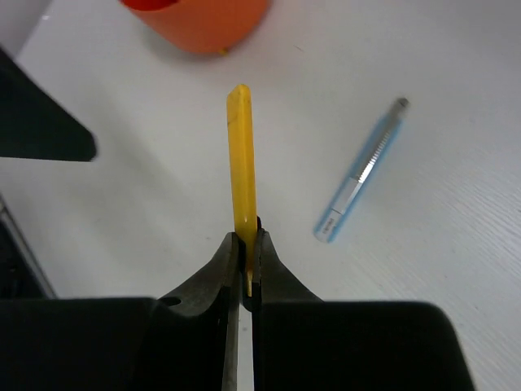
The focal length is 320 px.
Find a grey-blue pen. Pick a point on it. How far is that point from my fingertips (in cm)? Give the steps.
Where the fingertips would meet: at (250, 239), depth: about 14.9 cm
Grey-blue pen: at (328, 227), depth: about 28.3 cm
Ahead = object depth - fingertip depth = 28.3 - 14.9 = 13.4 cm
Right of the fingertips: about 6.3 cm
Down from the fingertips: about 0.7 cm
Total distance = sqrt(ahead^2 + right^2 + down^2) = sqrt(13.4^2 + 6.3^2 + 0.7^2) = 14.8 cm
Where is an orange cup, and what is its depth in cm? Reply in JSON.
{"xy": [199, 26], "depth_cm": 29.5}
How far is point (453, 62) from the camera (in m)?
0.267
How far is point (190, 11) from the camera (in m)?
0.276
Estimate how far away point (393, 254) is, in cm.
26.9
